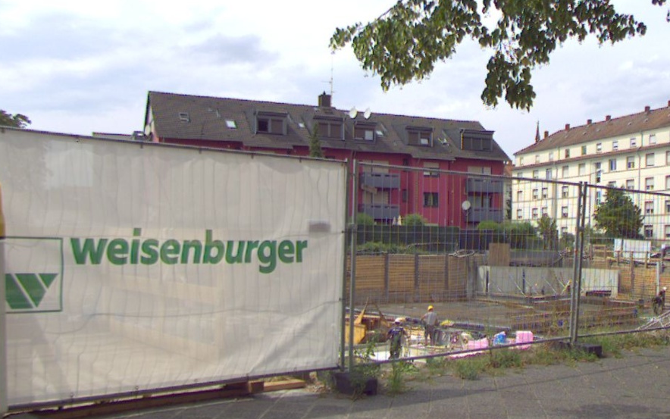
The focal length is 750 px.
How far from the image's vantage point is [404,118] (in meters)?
75.2

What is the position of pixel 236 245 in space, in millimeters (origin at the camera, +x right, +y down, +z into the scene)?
(-781, 275, 6066)

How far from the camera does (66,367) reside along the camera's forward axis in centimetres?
524

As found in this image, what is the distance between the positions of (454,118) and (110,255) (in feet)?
244

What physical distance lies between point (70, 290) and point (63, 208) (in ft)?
1.80

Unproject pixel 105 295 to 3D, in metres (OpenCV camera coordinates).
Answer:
(-1.62, 0.59, 5.43)

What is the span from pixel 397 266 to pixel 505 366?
45265 mm

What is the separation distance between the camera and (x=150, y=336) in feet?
18.4

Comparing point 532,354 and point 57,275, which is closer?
point 57,275

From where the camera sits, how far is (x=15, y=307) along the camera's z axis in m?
5.06

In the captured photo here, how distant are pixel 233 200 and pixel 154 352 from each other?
1.28 metres

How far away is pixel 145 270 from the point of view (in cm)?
563

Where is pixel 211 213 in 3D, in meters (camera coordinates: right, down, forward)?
(-0.95, 0.03, 5.94)

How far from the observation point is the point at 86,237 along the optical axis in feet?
17.5

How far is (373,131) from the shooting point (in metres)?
69.9

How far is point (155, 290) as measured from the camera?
223 inches

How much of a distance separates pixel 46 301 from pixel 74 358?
438mm

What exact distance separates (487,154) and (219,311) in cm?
6968

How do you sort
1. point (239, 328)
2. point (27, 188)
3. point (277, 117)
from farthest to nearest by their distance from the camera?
point (277, 117)
point (239, 328)
point (27, 188)

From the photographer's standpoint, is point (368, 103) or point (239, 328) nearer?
point (239, 328)

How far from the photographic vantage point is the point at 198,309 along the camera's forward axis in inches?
231

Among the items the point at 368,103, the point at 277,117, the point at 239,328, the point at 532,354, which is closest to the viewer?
the point at 239,328

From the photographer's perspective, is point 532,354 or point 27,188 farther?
point 532,354
